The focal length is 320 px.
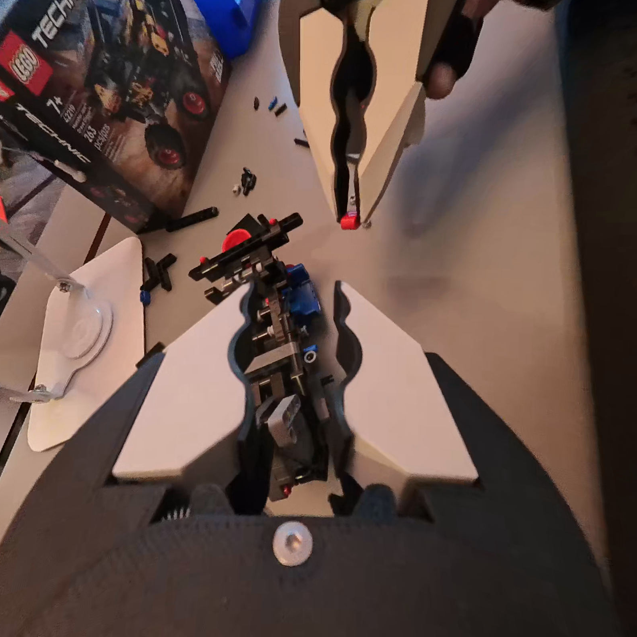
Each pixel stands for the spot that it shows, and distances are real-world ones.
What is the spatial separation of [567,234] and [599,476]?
138 millimetres

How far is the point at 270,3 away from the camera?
1.553 feet

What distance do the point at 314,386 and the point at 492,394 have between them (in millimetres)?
105

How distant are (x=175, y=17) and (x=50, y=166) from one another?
222 mm

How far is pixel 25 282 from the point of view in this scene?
1.500 ft

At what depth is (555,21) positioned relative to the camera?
0.27 m

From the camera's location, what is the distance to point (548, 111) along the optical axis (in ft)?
0.82

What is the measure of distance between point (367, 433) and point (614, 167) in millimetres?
232

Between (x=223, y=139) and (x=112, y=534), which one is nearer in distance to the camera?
(x=112, y=534)

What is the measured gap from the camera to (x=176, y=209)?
1.190ft

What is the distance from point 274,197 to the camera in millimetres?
324

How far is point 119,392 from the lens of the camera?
0.252ft

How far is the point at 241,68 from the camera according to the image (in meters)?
0.44

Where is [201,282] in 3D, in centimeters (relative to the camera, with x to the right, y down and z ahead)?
(-12.0, -3.6, 31.8)

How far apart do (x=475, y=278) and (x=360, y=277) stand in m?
0.08

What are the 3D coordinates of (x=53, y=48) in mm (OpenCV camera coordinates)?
(-212, -215, 243)

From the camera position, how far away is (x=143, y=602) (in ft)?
0.14

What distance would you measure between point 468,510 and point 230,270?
0.22 m

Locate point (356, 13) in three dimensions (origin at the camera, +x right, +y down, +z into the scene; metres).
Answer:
(0.019, -0.156, 0.168)

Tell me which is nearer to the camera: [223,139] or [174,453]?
[174,453]

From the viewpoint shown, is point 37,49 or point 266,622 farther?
point 37,49

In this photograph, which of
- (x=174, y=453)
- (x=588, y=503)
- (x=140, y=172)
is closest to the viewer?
(x=174, y=453)

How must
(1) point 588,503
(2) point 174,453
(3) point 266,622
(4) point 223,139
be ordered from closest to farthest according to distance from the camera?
(3) point 266,622
(2) point 174,453
(1) point 588,503
(4) point 223,139
